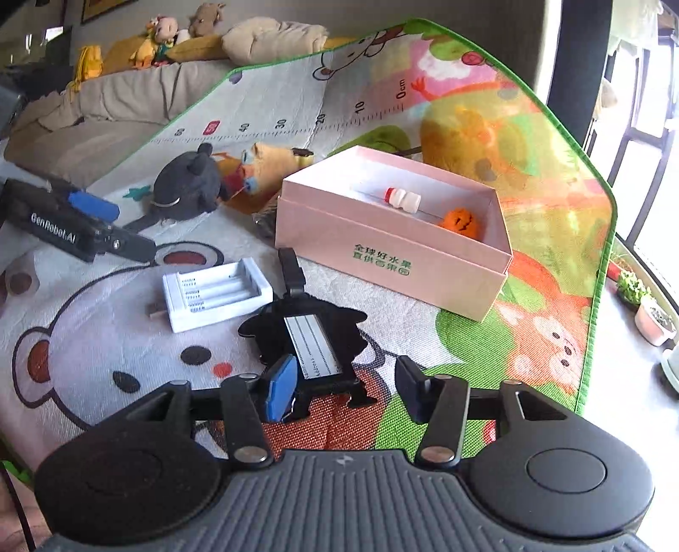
<question>Could you figure out which of the open pink box seen at (382, 254) and the black luggage tag seen at (314, 339) is farther away? Format: JSON</question>
<answer>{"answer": "open pink box"}</answer>
<question>how far is the spot at pixel (252, 159) from the yellow plush seen at (271, 166) in real life
(in centimetres) Format: JSON</question>
<answer>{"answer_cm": 3.0}</answer>
<question>Tell me if the small white bottle seen at (403, 199) is farther away than the spot at pixel (224, 114). Format: JSON</question>
<answer>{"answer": false}</answer>
<question>Measured from the camera, is the yellow plush seen at (271, 166) farther than the spot at pixel (494, 156)? Format: JSON</question>
<answer>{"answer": false}</answer>
